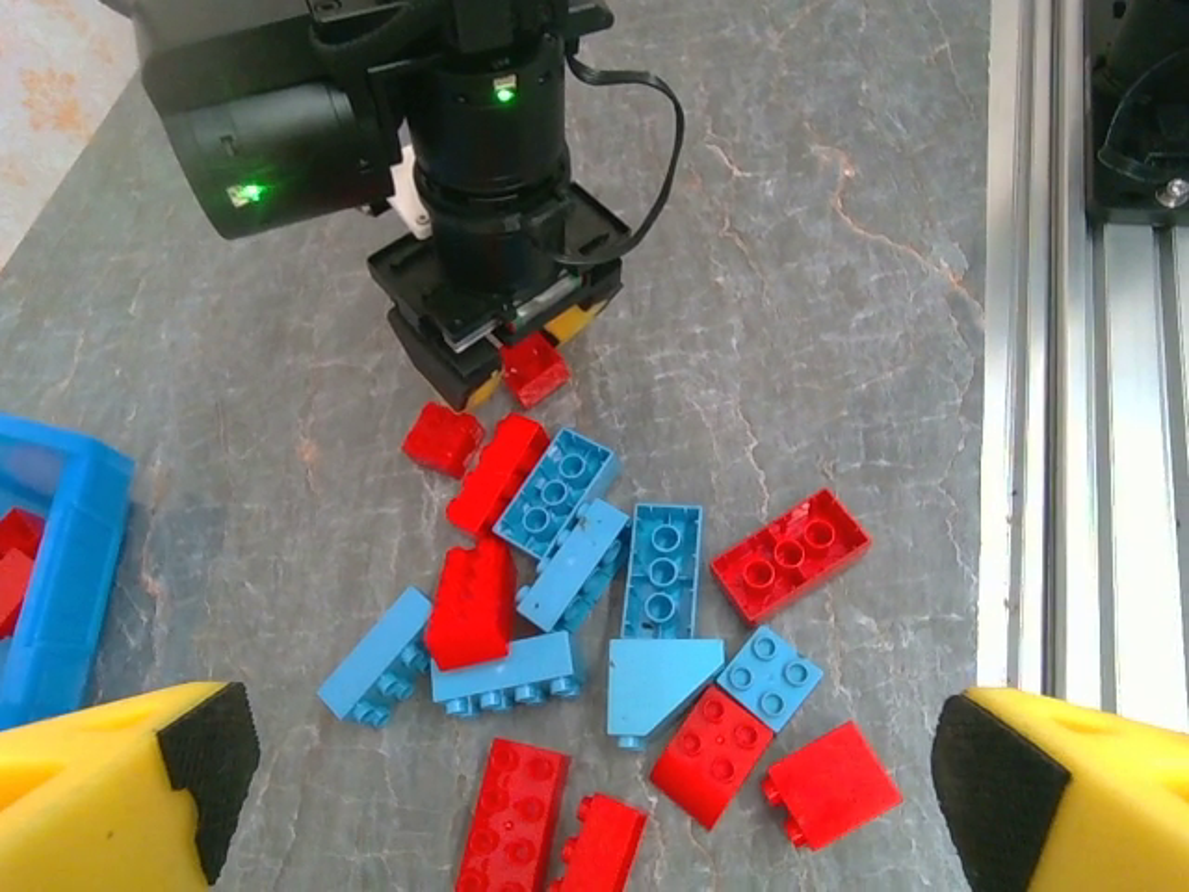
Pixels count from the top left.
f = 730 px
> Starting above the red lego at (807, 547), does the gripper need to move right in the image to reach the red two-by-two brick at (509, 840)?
no
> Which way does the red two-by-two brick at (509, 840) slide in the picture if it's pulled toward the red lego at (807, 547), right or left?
right
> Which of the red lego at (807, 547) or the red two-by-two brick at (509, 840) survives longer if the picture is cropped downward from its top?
the red two-by-two brick
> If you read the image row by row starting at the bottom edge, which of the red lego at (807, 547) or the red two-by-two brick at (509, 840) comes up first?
the red two-by-two brick
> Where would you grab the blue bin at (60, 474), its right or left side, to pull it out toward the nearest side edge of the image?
left
